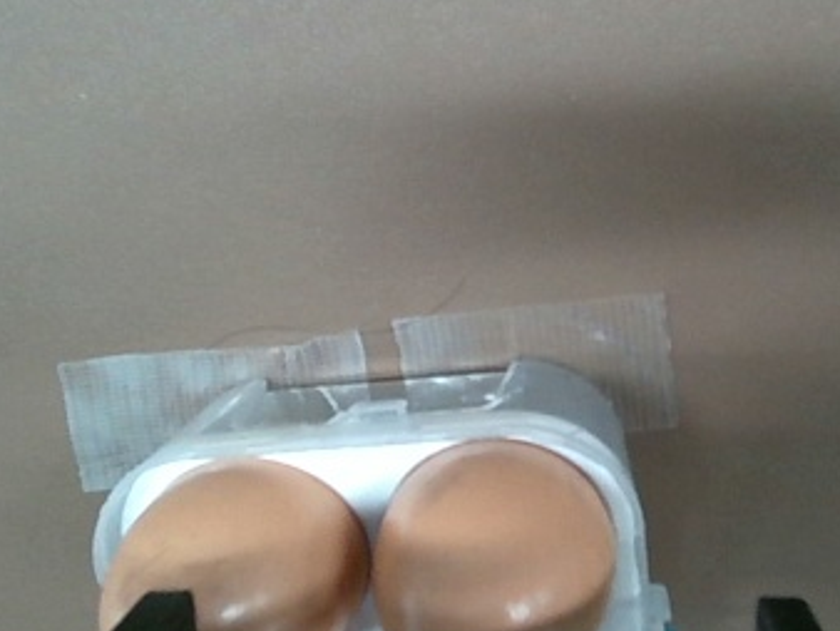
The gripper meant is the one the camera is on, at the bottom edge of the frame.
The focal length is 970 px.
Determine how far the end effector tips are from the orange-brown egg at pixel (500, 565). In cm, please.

From the fingertips, the distance to the orange-brown egg at pixel (500, 565) comes to 1.5 cm.

